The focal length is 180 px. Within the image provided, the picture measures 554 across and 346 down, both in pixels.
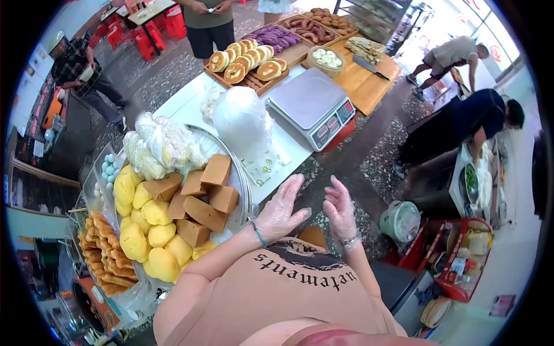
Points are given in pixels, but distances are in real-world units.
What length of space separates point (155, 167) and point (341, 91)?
0.82 m

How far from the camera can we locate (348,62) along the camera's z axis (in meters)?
0.88

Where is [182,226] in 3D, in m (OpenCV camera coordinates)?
(-0.278, 0.148, 0.456)

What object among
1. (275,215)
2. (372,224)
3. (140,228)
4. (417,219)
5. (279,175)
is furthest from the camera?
(372,224)

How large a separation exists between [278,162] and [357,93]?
609 millimetres

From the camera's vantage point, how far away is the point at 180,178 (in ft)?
1.65

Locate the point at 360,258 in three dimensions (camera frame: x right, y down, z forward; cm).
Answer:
(20.2, 19.8, 35.8)

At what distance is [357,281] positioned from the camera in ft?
0.89

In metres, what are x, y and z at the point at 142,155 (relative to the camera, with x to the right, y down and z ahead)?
(-0.383, -0.059, 0.399)

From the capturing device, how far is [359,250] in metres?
0.36

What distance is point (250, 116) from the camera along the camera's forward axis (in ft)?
1.56

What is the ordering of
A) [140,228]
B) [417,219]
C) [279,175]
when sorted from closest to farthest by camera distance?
[140,228] < [279,175] < [417,219]

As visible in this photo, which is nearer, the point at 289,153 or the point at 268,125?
the point at 268,125

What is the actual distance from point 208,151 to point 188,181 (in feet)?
0.39

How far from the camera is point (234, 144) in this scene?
0.54 m

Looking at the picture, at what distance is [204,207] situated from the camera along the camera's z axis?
46.1cm

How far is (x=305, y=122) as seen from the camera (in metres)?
0.70

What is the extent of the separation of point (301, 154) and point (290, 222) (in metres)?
0.46

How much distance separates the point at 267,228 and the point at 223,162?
25.5 centimetres

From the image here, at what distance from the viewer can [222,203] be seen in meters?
0.42

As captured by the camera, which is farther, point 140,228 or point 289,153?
point 289,153

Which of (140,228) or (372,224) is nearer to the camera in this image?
(140,228)

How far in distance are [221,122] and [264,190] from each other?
34.6cm
